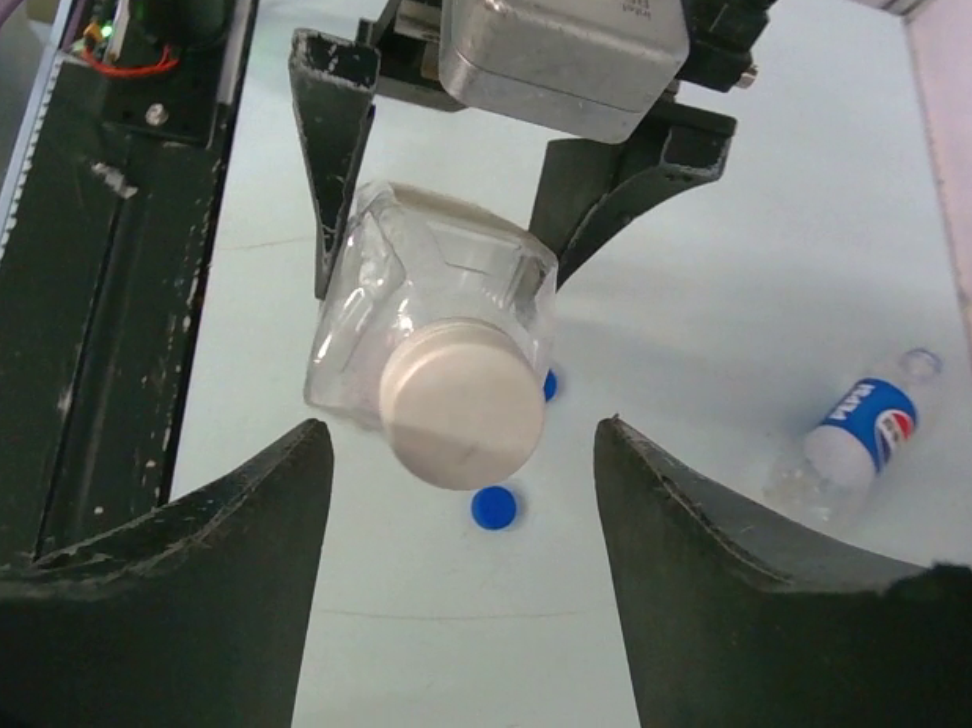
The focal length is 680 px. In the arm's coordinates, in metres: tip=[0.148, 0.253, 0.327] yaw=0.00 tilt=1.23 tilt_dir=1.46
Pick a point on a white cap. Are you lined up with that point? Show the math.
White cap: pixel (464, 422)
Going straight down, the gripper lands at: (442, 445)
Error right in the image: about 0.005 m
Error up in the image: about 0.006 m
Image right, in the arm's axes = (cos(yaw), sin(yaw)) = (cos(0.00), sin(0.00)) = (1.000, 0.000)
Image up, in the arm's axes = (-sin(yaw), cos(yaw)) = (0.000, 1.000)
Move = error right * image right + error up * image up = 0.005 * (1.000, 0.000) + 0.006 * (0.000, 1.000) = (0.005, 0.006) m
Target = tip + move = (0.148, 0.253) + (0.005, 0.006) = (0.153, 0.259) m
Distance to move = sqrt(0.005^2 + 0.006^2) = 0.008 m
Lined up (within 0.02 m)? 0.008 < 0.02, so yes
